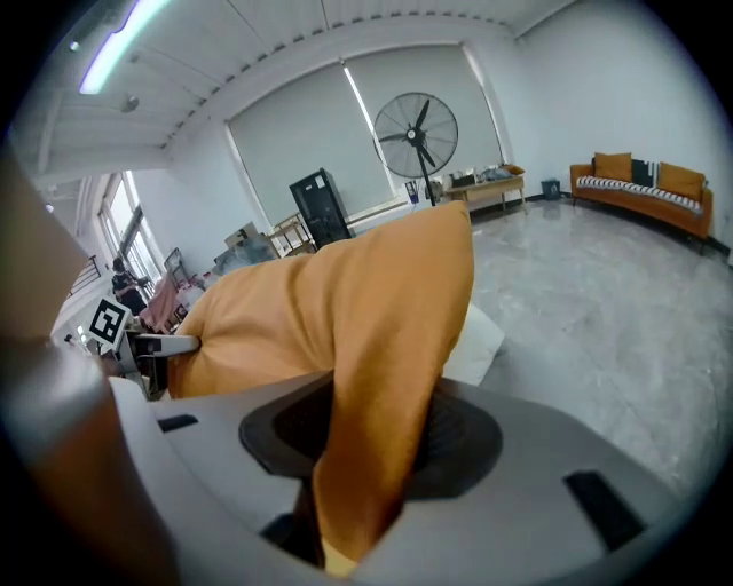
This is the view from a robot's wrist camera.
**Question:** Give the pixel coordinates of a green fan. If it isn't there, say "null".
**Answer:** null

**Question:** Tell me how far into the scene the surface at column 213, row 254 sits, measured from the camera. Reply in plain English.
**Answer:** I'd estimate 2.17 metres.

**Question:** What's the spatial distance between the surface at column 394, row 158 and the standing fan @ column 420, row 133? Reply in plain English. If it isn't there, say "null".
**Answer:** Roughly 0.34 metres in a straight line.

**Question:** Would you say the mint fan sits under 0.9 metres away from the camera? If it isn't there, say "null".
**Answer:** null

